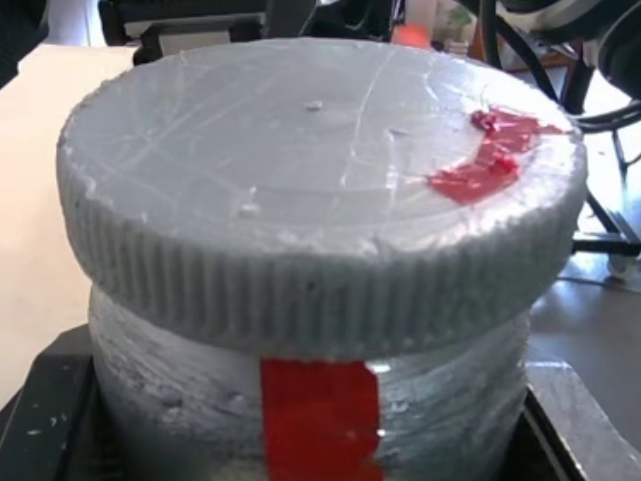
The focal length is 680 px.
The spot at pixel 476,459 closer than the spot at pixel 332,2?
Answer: yes
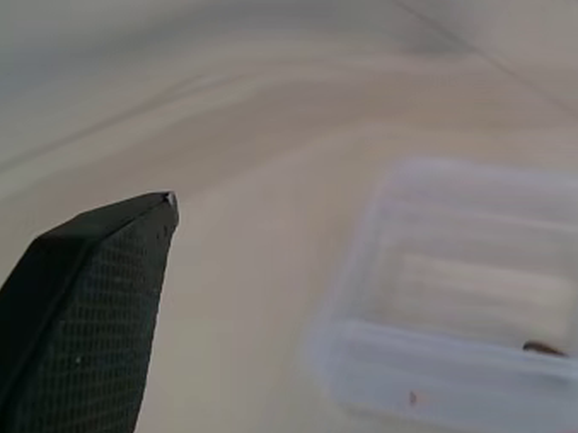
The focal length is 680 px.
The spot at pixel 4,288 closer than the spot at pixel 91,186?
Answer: yes
